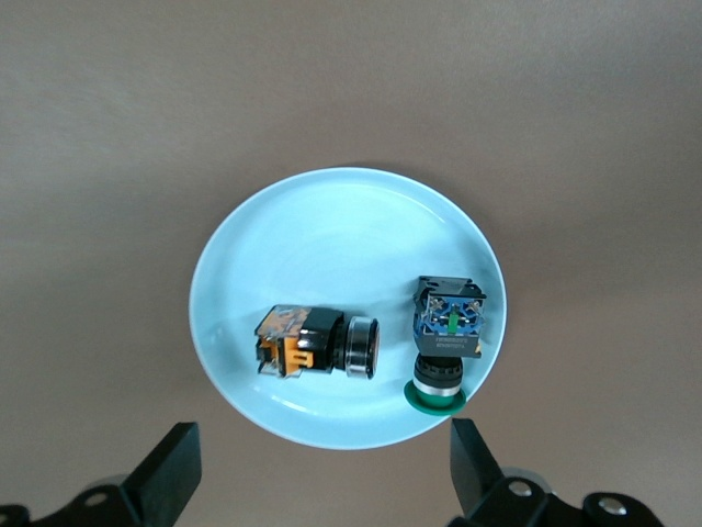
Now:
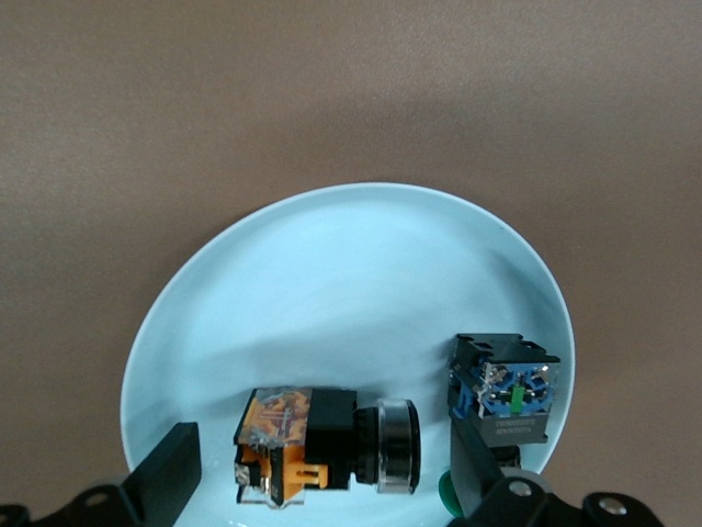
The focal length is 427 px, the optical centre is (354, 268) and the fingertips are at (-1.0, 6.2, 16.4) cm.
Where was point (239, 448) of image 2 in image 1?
[259, 338]
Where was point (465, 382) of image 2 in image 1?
[419, 310]
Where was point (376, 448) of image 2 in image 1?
[345, 345]
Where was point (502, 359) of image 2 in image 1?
[440, 293]
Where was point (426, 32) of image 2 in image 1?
[386, 56]
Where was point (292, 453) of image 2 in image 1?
[290, 343]
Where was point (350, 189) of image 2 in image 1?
[336, 171]
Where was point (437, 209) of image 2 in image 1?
[401, 186]
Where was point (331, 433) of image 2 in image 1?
[316, 333]
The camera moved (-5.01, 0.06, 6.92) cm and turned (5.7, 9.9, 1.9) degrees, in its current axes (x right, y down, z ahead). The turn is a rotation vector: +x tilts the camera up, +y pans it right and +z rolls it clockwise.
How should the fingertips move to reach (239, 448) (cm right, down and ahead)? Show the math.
Same point in image 1: (259, 338)
Lens distortion: small
Without the rotation = (259, 338) rotated by (-5.7, -9.9, -1.9) degrees = (178, 393)
Disparity in x = 178 - 239 = -61 px
Pixels from centre = 178 - 354 = -176 px
Depth = (focal length * move right - pixels from centre * move ahead) / disparity = (427 * (-5.01) - (-176) * 6.92) / (-61) = (-2139.27 - (-1217.92)) / (-61) = -921.35 / (-61) = 15.1 cm
Right of the camera = (x - centre x) * depth / focal length = (239 - 354) * 15.1 / 427 = -4.1 cm
Down from the camera = (y - centre y) * depth / focal length = (448 - 268) * 15.1 / 427 = 6.4 cm
From the fingertips = (right, down, depth) - fingertips = (-4.1, 6.4, 15.1) - (-1.0, 6.2, 16.4) = (-3.1, 0.2, -1.3) cm
Between the fingers? maybe
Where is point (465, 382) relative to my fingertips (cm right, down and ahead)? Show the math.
Same point in image 1: (419, 310)
Lens distortion: small
Without the rotation = (419, 310) rotated by (-5.7, -9.9, -1.9) degrees = (347, 352)
Disparity in x = 347 - 465 = -118 px
Pixels from centre = 347 - 354 = -7 px
Depth = (focal length * move right - pixels from centre * move ahead) / disparity = (427 * (-5.01) - (-7) * 6.92) / (-118) = (-2139.27 - (-48.44)) / (-118) = -2090.83 / (-118) = 17.7 cm
Right of the camera = (x - centre x) * depth / focal length = (465 - 354) * 17.7 / 427 = 4.6 cm
Down from the camera = (y - centre y) * depth / focal length = (382 - 268) * 17.7 / 427 = 4.7 cm
From the fingertips = (right, down, depth) - fingertips = (4.6, 4.7, 17.7) - (-1.0, 6.2, 16.4) = (5.6, -1.5, 1.3) cm
Between the fingers? no
